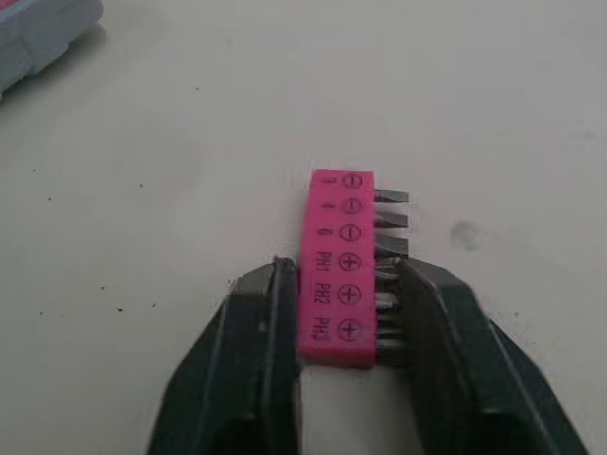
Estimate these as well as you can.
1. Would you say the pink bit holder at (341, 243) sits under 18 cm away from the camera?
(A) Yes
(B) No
A
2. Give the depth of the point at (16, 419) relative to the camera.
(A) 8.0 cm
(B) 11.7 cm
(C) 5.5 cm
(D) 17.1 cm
A
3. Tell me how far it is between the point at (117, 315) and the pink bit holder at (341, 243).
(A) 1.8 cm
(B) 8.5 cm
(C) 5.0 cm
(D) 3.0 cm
C
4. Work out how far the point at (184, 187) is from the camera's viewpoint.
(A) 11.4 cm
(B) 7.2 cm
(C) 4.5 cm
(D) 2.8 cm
A
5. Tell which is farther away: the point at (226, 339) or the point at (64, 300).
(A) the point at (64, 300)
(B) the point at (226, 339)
A
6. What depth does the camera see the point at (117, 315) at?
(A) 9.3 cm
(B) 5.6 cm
A
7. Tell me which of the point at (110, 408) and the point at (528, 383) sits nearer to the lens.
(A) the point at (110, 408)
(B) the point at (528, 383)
B
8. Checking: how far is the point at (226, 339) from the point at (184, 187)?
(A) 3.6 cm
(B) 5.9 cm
B
